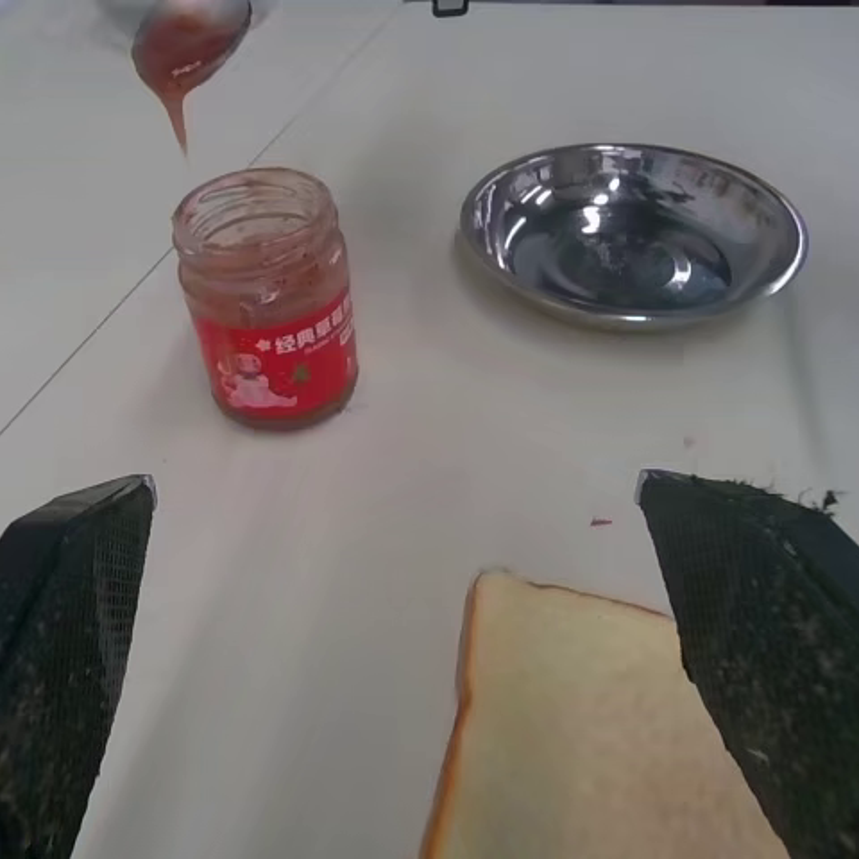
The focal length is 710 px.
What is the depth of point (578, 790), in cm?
17.2
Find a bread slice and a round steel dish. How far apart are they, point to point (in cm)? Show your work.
Bread slice: at (611, 732), depth ≈ 18.0 cm
Round steel dish: at (482, 199), depth ≈ 32.7 cm
Gap across the image ≈ 18.6 cm
Depth gap = 32.7 − 18.0 = 14.7 cm
Total distance = √(gap across the image² + depth gap²) = √(18.6² + 14.7²) = 23.7 cm
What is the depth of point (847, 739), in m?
0.061
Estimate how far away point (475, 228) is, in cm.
31.4
